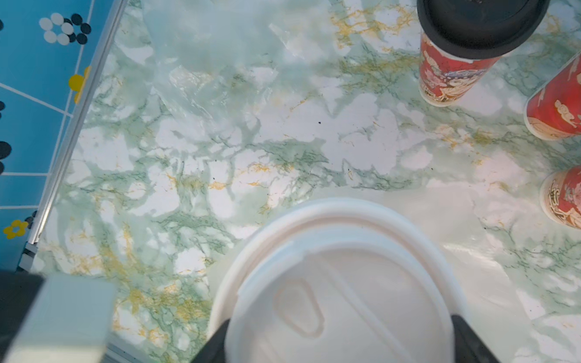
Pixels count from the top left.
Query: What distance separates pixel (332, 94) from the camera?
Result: 15.3 in
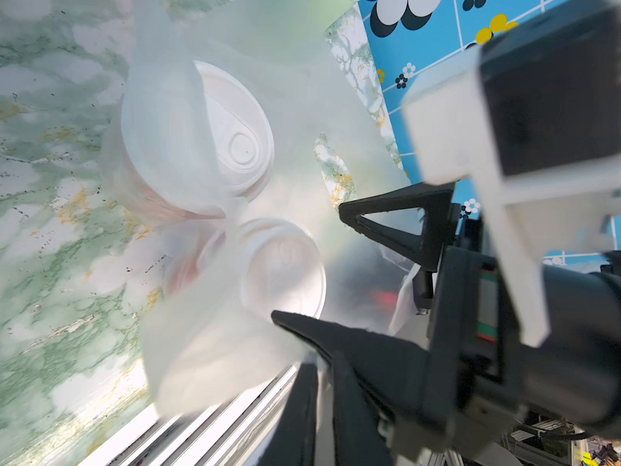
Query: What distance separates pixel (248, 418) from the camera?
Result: 13.9 in
